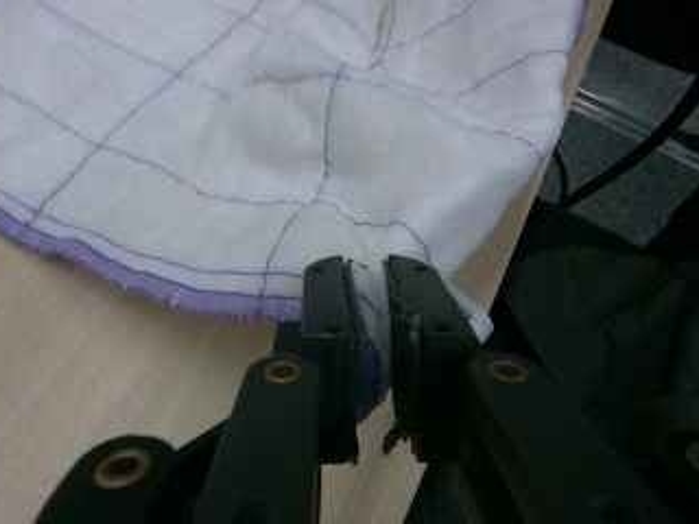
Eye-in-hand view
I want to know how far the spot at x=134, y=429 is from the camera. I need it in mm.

131

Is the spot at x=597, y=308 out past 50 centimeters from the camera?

no

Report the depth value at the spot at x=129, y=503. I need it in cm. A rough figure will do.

5

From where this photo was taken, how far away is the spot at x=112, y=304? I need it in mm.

145

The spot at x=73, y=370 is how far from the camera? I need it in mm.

135

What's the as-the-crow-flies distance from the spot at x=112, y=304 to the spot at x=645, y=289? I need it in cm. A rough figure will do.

32

